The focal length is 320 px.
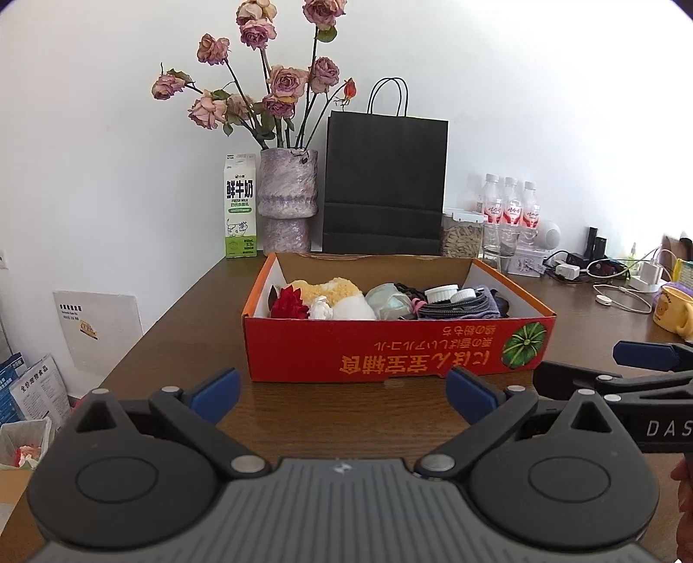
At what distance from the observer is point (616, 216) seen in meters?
0.772

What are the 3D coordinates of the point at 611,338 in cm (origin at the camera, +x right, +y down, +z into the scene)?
(44.4, 8.0, 39.5)

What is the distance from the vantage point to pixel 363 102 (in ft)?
2.208

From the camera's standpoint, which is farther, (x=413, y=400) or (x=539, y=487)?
(x=413, y=400)

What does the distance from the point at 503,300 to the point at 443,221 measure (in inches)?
12.69

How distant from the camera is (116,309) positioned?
84.7 centimetres

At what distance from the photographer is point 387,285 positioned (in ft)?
1.283

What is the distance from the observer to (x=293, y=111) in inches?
21.17

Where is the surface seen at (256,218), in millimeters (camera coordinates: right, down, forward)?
(-197, -161, 701)

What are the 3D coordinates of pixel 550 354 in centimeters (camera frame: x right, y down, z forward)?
(27.2, 8.6, 35.7)

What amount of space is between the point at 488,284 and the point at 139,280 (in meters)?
0.897

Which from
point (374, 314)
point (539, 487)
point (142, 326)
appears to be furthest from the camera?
point (142, 326)

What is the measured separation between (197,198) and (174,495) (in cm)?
82.6

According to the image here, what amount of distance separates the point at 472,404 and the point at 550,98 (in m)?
0.959

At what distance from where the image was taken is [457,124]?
2.277 ft

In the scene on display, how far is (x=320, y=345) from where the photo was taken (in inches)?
11.13

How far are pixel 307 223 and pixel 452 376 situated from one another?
612 millimetres

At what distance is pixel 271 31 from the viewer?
1.350 ft

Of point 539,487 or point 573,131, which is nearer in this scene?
point 539,487

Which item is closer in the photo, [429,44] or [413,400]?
[413,400]

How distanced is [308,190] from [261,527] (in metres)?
0.663

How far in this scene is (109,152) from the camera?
2.226ft

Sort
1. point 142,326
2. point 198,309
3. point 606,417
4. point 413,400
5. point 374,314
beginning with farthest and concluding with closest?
point 142,326 → point 198,309 → point 374,314 → point 413,400 → point 606,417
